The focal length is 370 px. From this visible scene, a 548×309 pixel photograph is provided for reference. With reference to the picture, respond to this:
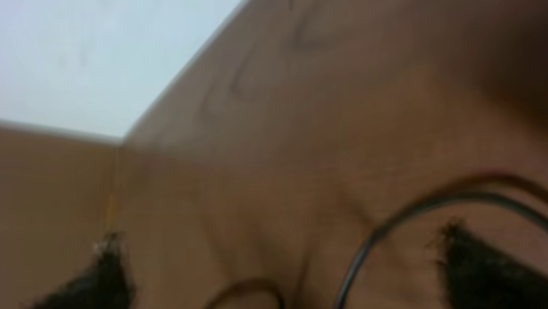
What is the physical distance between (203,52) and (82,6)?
0.517 feet

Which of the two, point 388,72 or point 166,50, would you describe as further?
point 166,50

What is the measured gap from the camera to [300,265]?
26.9 cm

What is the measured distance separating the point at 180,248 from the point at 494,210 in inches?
15.08

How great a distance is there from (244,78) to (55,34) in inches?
11.56

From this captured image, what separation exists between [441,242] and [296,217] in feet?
0.389

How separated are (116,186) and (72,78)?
1.081ft

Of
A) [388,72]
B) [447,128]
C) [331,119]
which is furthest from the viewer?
[331,119]

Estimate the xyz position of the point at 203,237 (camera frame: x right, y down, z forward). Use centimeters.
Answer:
(-7.9, 9.3, 41.6)

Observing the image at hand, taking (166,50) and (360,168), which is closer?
(360,168)

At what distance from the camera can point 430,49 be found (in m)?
0.204

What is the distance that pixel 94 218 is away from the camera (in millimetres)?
846

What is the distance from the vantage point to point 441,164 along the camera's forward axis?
188mm

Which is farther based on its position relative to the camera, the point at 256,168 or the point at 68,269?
the point at 68,269

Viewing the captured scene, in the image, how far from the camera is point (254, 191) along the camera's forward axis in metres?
0.339

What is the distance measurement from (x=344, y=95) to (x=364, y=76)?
2.1 centimetres

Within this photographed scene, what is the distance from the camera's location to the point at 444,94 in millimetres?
192

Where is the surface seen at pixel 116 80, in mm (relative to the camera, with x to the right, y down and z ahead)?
(-264, -124, 610)

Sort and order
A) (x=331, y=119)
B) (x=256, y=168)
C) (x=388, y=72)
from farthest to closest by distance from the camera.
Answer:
(x=256, y=168) > (x=331, y=119) > (x=388, y=72)

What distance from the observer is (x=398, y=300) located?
19.8 cm

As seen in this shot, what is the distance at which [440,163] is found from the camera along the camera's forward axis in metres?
0.189

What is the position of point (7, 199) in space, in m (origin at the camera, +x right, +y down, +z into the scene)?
(-0.554, 0.093, 0.761)

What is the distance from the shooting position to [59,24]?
0.466m
